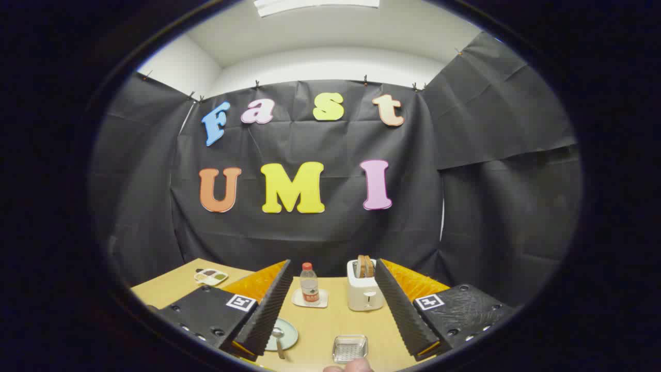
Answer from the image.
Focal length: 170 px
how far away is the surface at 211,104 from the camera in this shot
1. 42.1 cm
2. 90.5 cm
2. 90.5 cm
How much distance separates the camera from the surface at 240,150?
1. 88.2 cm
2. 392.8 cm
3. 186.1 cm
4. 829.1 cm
1. 88.2 cm
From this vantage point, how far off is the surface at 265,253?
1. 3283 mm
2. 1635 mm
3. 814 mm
3. 814 mm
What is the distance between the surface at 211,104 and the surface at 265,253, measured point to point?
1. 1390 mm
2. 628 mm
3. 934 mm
1. 1390 mm
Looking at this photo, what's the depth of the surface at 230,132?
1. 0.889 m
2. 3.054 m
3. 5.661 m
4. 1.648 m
1. 0.889 m
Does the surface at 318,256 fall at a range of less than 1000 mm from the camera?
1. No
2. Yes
2. Yes
